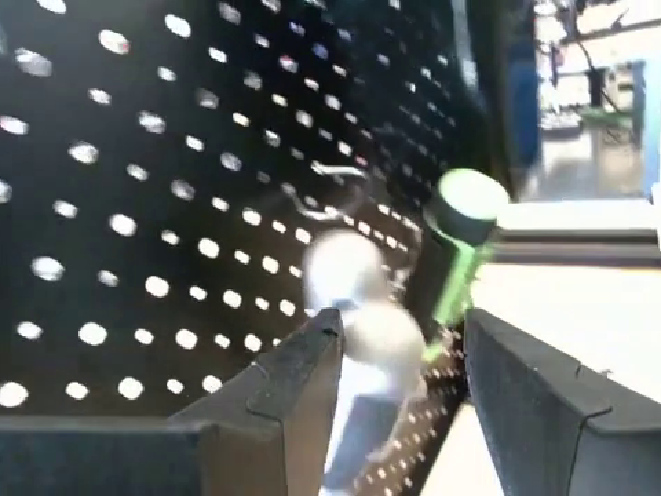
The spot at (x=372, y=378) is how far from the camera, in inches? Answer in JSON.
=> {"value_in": 5.1}
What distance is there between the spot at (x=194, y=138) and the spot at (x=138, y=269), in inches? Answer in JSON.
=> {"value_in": 2.1}
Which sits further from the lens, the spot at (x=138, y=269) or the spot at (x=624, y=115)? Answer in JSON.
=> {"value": "spot at (x=624, y=115)"}
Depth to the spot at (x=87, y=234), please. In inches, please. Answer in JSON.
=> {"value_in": 5.7}
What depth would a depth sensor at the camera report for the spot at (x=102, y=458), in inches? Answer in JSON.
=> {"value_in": 1.5}
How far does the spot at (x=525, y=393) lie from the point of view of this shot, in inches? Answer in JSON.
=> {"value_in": 2.8}
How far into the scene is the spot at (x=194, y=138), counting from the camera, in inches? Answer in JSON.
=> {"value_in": 6.7}
